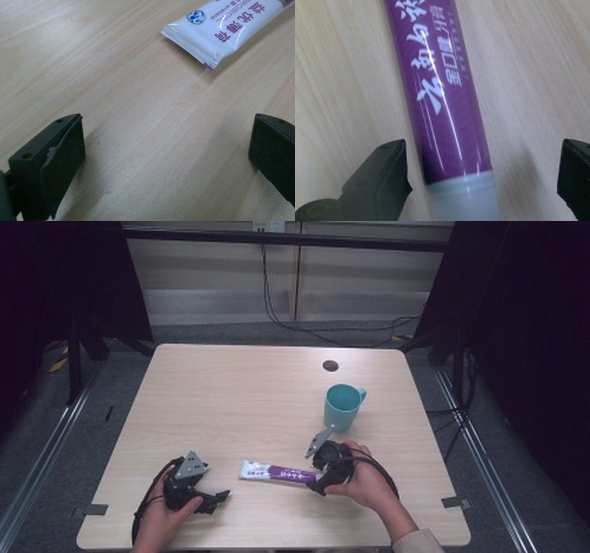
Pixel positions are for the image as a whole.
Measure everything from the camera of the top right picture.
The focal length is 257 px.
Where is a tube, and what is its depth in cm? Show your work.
Pixel: (447, 106)
Edge pixels: (412, 123), (478, 108)
Size in the image = sqrt((478 - 412)^2 + (123 - 108)^2) = 68 px
True size: about 2.7 cm
Distance from the camera = focal length * true size / size in the image = 257 * 2.7 / 68 = 10.2 cm
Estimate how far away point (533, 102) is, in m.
0.134
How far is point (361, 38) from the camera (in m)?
0.131
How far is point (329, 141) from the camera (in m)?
0.123
